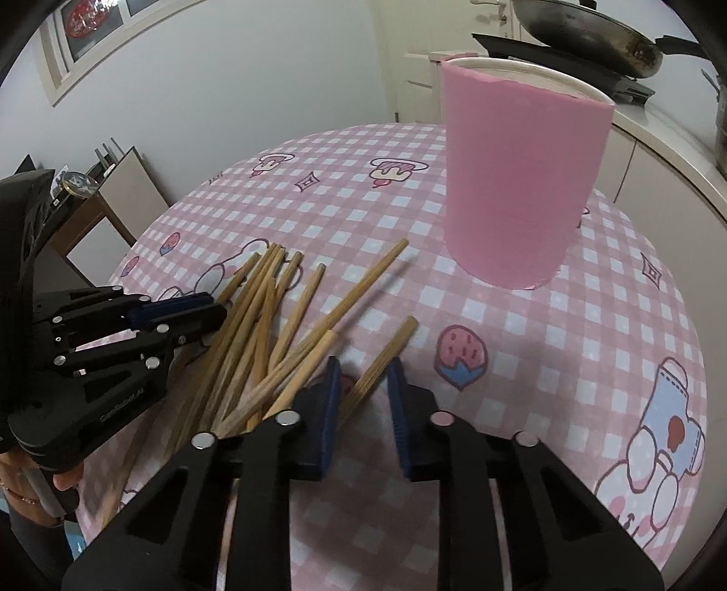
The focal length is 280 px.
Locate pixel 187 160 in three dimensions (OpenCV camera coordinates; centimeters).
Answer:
(-90.6, -70.6, 113.2)

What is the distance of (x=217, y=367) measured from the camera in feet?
0.45

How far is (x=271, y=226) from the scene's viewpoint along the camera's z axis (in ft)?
0.68

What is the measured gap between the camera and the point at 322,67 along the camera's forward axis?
109.1 cm

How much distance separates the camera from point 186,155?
1110 millimetres

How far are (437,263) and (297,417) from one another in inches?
4.64

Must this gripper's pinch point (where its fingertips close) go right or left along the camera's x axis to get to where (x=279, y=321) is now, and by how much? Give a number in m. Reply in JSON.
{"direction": "left", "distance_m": 0.048}

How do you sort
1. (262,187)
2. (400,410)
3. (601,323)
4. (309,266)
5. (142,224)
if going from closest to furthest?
1. (400,410)
2. (601,323)
3. (309,266)
4. (262,187)
5. (142,224)

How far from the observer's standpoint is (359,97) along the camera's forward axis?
1300 mm

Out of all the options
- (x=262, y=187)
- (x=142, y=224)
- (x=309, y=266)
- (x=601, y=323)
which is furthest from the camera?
(x=142, y=224)

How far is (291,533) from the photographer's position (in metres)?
0.09

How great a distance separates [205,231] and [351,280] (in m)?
0.16

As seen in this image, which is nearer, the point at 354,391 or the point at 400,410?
the point at 400,410

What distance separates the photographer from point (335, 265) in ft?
0.56

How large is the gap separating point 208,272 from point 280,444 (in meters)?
0.17

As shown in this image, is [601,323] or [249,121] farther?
[249,121]

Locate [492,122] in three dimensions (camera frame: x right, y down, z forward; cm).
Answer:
(4.7, -6.3, 7.9)

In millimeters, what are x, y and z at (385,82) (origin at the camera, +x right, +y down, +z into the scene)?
(132, -1210, 1256)

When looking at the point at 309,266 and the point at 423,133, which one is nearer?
the point at 309,266

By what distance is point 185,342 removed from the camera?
130 millimetres

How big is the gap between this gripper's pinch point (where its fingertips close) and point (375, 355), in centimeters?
1.1

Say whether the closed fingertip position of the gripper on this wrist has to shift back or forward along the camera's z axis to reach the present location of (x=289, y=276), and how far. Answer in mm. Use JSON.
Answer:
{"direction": "forward", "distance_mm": 42}

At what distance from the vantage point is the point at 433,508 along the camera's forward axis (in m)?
0.09

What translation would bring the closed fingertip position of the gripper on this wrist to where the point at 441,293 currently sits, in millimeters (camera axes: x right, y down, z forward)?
(42, -38, 18)

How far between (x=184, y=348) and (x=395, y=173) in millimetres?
211

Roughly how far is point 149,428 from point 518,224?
23.3 cm
